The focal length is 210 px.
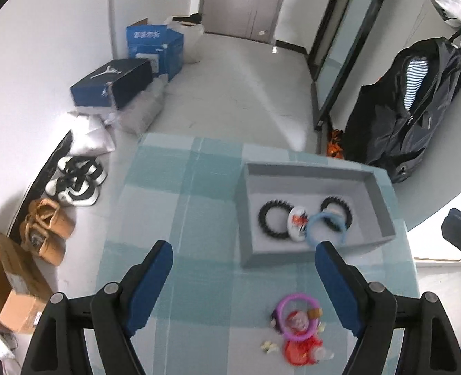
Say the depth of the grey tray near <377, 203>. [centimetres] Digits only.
23.0
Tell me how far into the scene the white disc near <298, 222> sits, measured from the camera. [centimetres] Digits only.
24.1
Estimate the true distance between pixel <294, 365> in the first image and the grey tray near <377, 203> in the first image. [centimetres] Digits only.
22.2
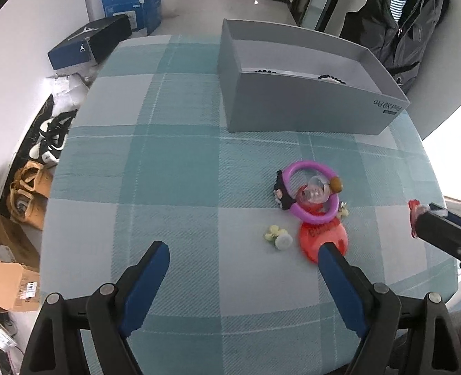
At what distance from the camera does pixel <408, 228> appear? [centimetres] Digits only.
15.9
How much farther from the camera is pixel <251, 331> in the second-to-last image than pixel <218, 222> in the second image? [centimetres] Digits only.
3.6
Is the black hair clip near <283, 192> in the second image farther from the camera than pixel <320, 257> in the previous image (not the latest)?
Yes.
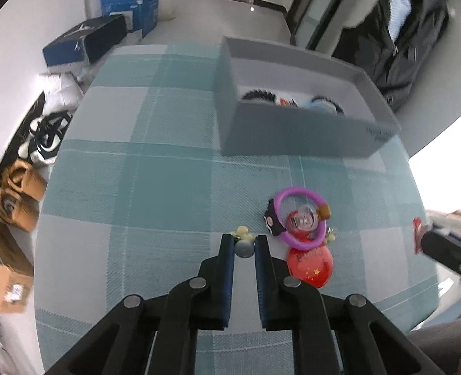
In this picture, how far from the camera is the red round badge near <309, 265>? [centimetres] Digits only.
14.7
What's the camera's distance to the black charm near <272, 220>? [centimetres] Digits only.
15.1
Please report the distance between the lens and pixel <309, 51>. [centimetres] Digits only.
18.5
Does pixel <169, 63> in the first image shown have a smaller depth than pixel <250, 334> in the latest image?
No.
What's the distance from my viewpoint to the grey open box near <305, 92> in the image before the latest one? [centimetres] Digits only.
13.9
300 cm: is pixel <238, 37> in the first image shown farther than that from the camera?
No.
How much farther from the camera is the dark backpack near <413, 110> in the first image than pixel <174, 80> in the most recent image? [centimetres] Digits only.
11.4
